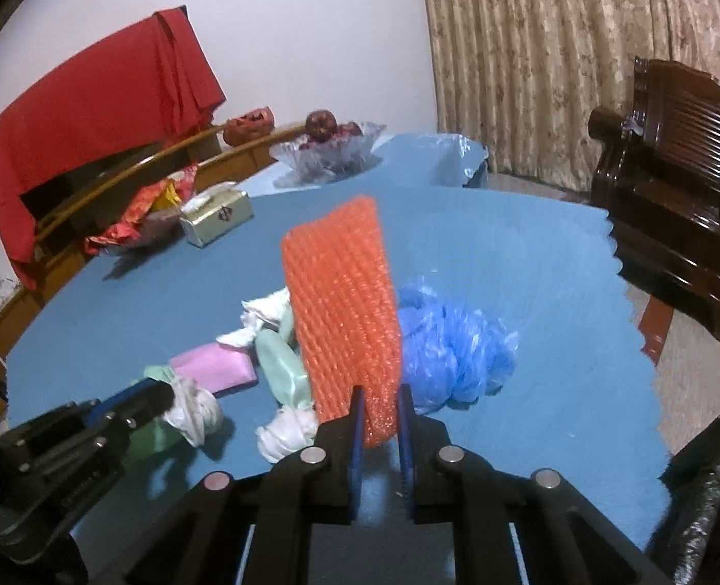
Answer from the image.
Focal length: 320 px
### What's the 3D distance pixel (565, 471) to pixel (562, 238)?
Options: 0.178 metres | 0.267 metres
0.267 metres

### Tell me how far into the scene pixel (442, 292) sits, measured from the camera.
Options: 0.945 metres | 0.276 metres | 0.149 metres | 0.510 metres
0.276 metres

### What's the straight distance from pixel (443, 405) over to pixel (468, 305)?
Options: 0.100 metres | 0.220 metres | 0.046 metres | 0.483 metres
0.100 metres

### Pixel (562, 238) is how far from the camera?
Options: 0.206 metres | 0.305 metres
0.305 metres

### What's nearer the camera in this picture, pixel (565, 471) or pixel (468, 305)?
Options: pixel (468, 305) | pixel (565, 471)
pixel (565, 471)

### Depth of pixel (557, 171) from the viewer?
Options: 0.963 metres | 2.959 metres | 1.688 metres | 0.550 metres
1.688 metres

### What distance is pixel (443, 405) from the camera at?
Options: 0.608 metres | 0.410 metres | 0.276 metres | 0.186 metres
0.186 metres

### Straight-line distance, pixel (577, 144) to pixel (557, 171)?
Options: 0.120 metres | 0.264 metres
0.264 metres

